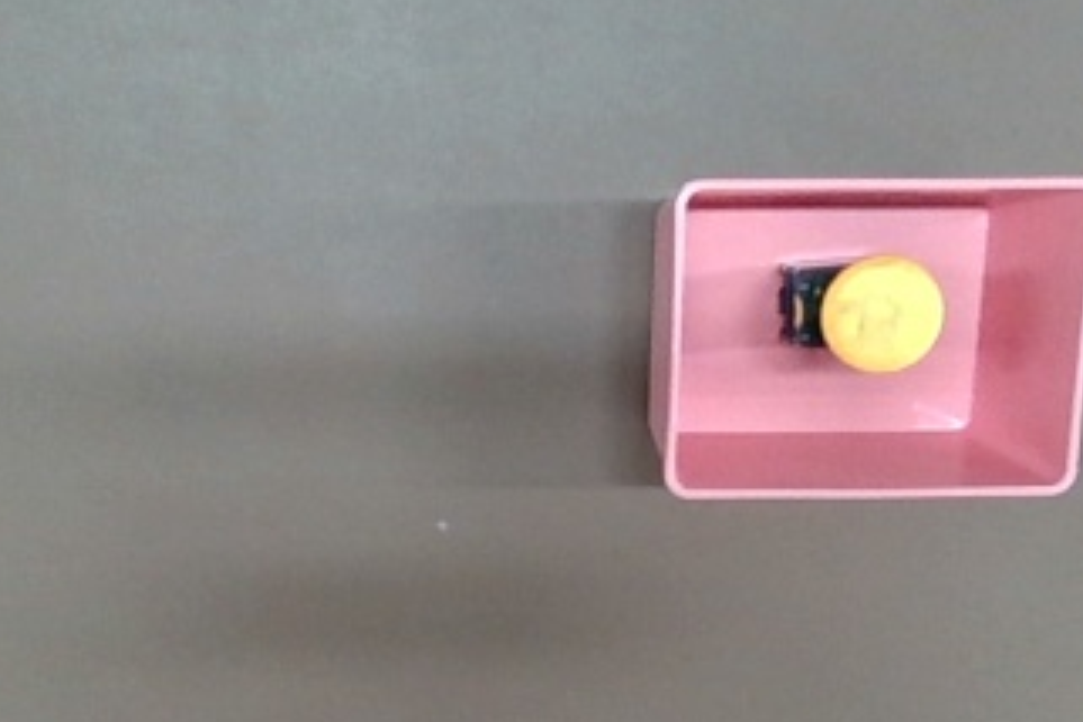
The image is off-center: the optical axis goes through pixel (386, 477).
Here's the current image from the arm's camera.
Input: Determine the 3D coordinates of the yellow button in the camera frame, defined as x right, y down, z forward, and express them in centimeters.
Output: 16.4, -5.4, 42.7
